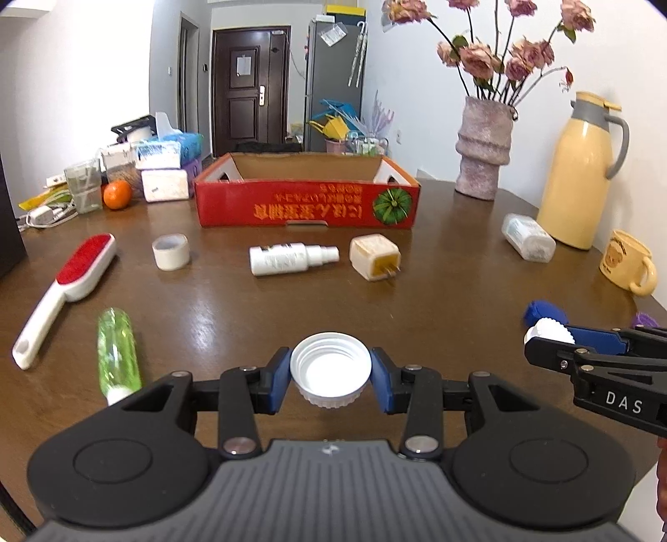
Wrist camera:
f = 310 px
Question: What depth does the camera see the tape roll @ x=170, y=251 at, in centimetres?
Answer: roughly 32.8 cm

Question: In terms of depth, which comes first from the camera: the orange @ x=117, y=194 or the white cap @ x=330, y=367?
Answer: the white cap

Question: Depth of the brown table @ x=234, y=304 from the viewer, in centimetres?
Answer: roughly 29.1 cm

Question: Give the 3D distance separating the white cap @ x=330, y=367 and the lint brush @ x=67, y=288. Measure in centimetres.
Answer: roughly 31.7 cm

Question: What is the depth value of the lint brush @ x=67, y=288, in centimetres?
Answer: roughly 25.3 cm

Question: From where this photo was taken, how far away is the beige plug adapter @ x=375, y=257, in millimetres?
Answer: roughly 327 mm

